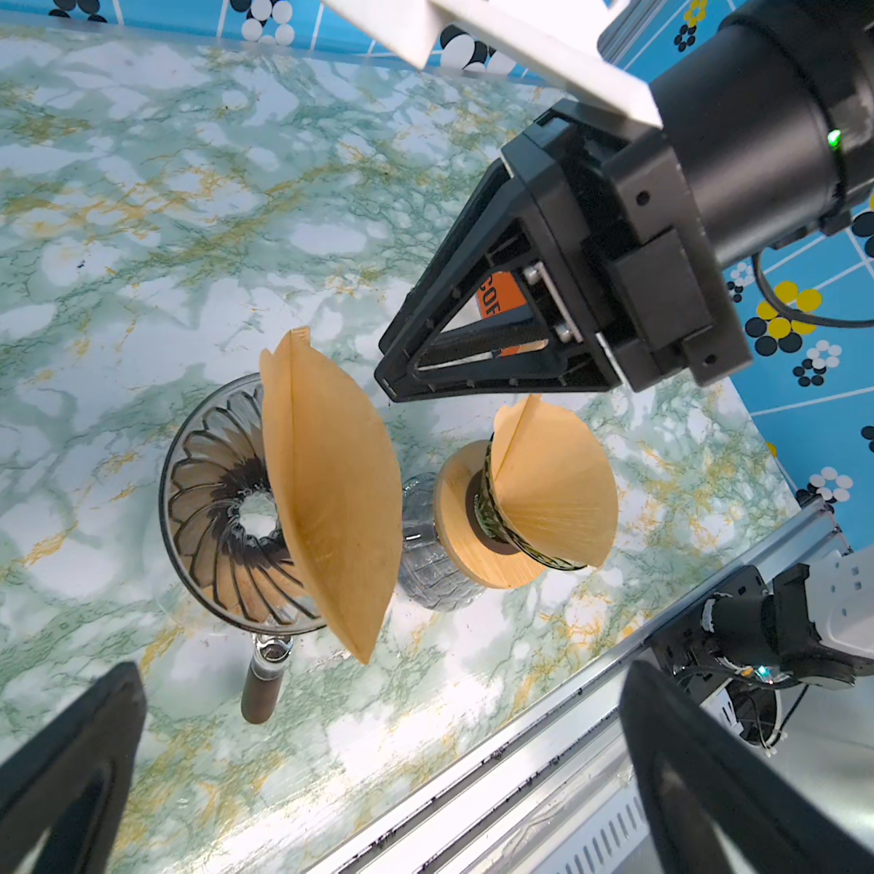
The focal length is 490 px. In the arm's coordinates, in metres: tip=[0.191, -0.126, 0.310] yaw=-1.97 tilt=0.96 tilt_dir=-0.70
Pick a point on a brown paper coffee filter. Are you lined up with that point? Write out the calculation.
Brown paper coffee filter: at (550, 471)
Spot straight below the gripper: (211, 658)
Gap right in the picture ≈ 0.186 m
Gap up in the picture ≈ 0.104 m
Picture right, in the arm's axes = (cos(yaw), sin(yaw)) = (cos(-1.97), sin(-1.97)) = (-0.389, -0.921)
Picture up, in the arm's axes = (-sin(yaw), cos(yaw)) = (0.921, -0.389)
Move = gap right × picture right + gap up × picture up = 0.186 × (-0.389, -0.921) + 0.104 × (0.921, -0.389) = (0.023, -0.212) m
Target = tip + move = (0.191, -0.126) + (0.023, -0.212) = (0.214, -0.338) m
Length of the move = √(0.023² + (-0.212)²) = 0.213 m
Lined up (within 0.02 m)? 0.213 ≥ 0.02, so no
